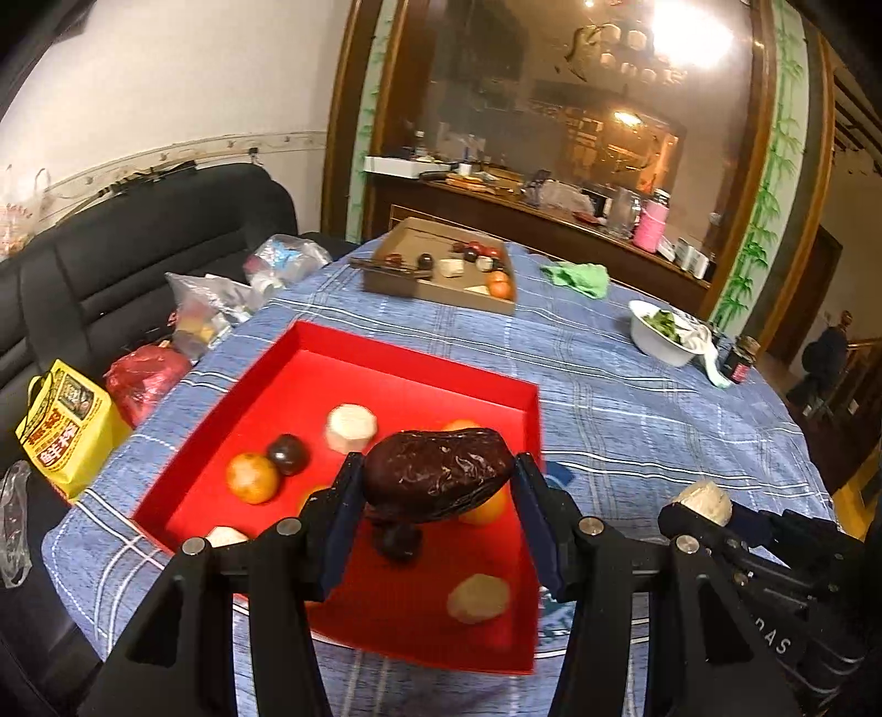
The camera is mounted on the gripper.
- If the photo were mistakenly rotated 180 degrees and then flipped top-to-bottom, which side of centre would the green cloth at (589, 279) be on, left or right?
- Left.
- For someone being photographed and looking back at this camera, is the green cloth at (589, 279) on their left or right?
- Left.
